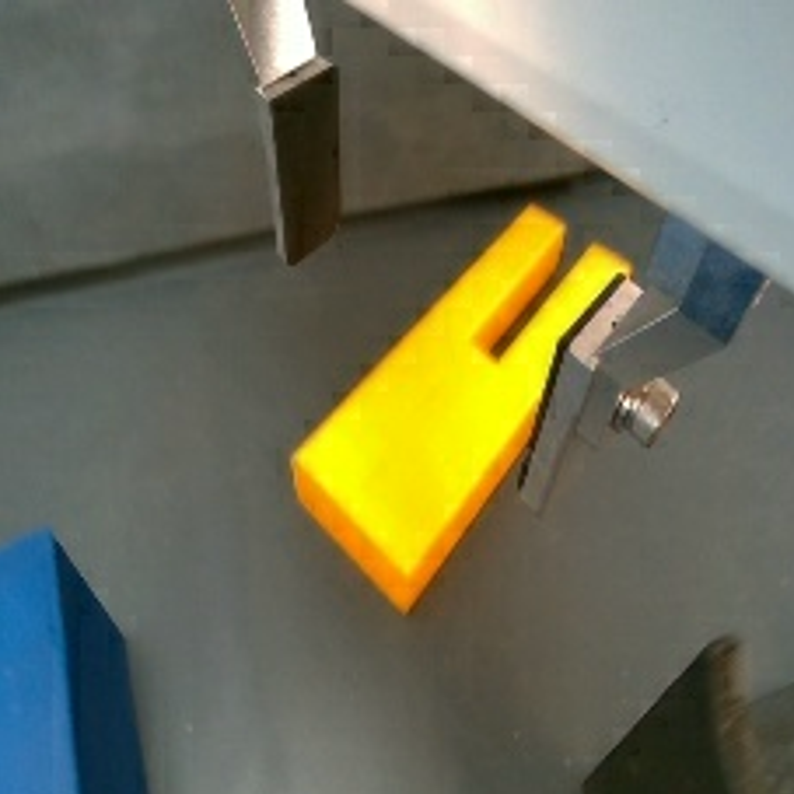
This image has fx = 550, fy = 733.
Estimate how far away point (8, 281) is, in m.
0.24
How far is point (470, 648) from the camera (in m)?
0.17
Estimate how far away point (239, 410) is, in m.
0.22
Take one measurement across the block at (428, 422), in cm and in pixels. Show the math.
Actual size ~ 15.2 cm
Edges: (343, 544), (565, 230)
Size in the image = sqrt((565 - 343)**2 + (544 - 230)**2) = 385 px
